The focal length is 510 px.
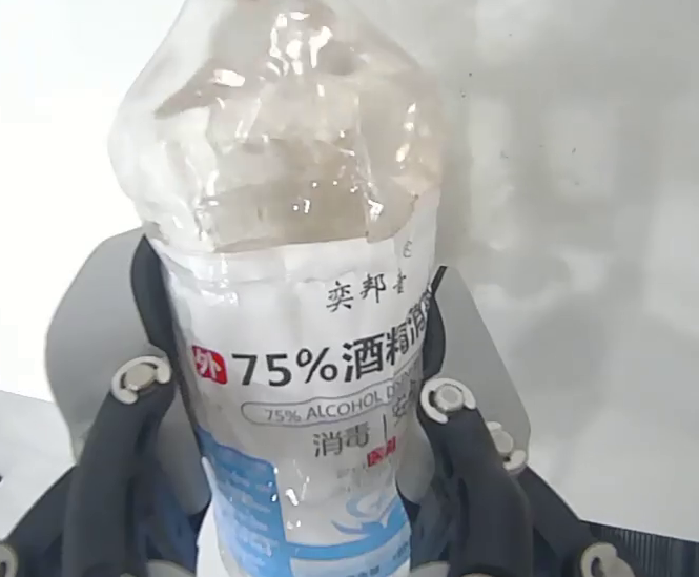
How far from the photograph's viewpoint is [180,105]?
0.255ft

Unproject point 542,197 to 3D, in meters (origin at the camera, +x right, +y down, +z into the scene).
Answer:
(0.047, -0.023, 0.127)

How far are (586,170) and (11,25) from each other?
0.522ft

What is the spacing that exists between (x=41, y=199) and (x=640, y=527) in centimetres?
23.9

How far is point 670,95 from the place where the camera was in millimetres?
110

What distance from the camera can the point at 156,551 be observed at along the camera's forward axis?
0.236 ft

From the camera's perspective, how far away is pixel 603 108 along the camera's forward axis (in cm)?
11.4

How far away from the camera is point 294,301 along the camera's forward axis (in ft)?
0.280

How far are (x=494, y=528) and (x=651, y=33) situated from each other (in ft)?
0.329

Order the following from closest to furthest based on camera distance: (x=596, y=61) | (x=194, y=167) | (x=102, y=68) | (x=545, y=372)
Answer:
(x=194, y=167)
(x=596, y=61)
(x=102, y=68)
(x=545, y=372)

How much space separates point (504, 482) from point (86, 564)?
0.061 meters

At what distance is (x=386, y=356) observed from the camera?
0.319 feet

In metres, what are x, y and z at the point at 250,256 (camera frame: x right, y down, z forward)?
(-0.016, -0.005, 0.081)

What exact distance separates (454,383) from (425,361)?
0.051 ft

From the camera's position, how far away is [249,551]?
117mm

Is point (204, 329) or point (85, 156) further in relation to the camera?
point (85, 156)

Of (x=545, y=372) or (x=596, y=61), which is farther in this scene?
(x=545, y=372)

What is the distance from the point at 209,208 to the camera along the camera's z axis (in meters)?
0.080

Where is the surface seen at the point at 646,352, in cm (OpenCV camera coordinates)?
(8.2, 1.8, 14.5)

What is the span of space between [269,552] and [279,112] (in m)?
0.096

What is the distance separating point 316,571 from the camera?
0.115 meters

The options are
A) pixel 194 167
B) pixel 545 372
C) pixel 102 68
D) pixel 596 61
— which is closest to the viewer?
pixel 194 167

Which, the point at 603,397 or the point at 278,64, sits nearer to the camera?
the point at 278,64
